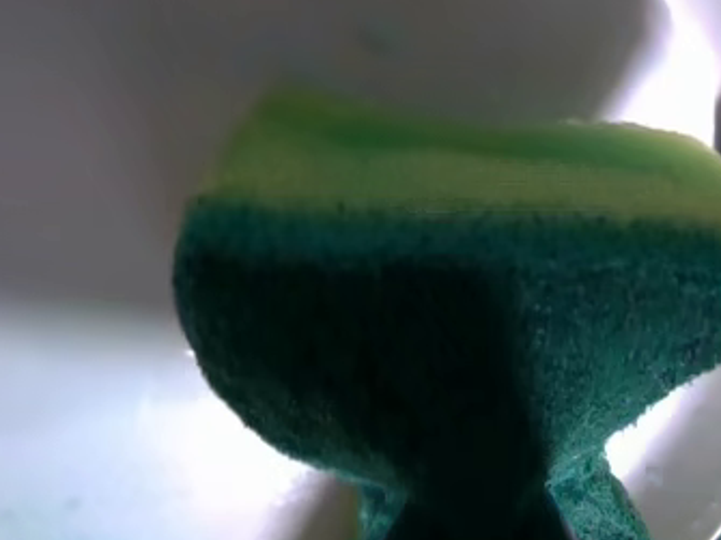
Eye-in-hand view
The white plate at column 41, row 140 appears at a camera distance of 89 millimetres.
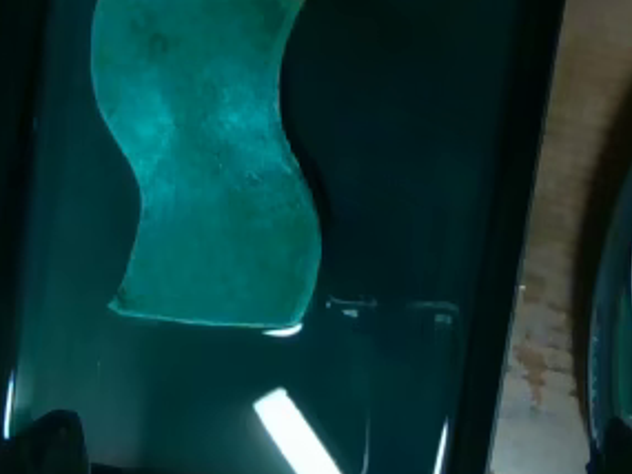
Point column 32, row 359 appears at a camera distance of 286 millimetres.
